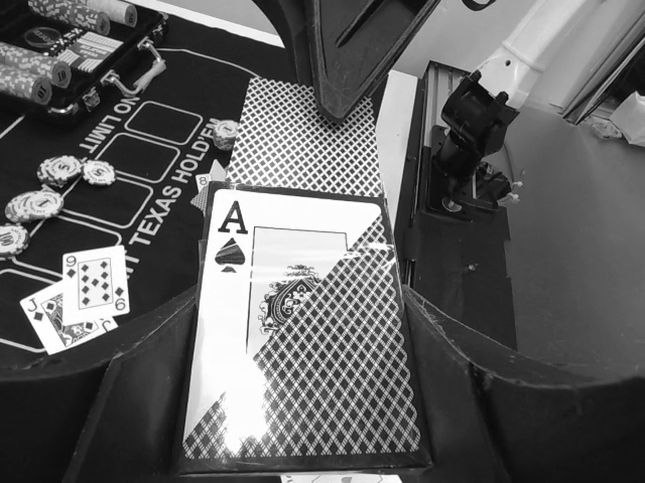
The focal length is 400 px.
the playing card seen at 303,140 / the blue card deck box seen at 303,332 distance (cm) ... 10
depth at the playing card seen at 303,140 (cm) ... 17
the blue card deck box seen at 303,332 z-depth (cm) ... 10
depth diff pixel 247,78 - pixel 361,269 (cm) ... 53
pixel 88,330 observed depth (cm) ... 39
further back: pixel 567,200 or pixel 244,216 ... pixel 567,200
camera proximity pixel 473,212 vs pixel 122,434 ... pixel 122,434
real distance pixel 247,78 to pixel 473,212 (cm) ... 43
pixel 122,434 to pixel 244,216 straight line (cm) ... 12
